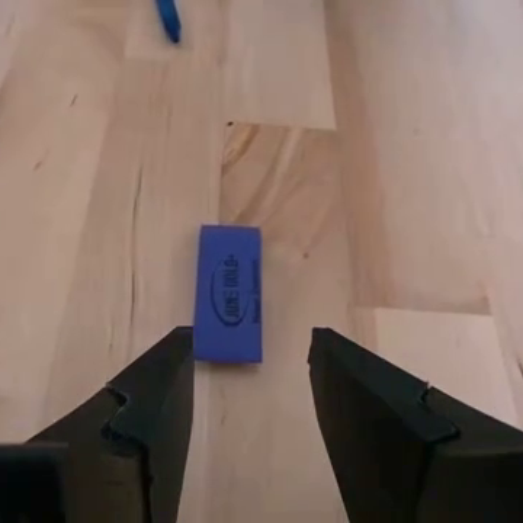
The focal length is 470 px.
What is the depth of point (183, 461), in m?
0.09
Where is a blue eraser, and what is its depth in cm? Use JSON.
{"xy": [227, 311], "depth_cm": 14.3}
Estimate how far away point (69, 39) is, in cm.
21.1
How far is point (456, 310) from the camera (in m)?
0.16
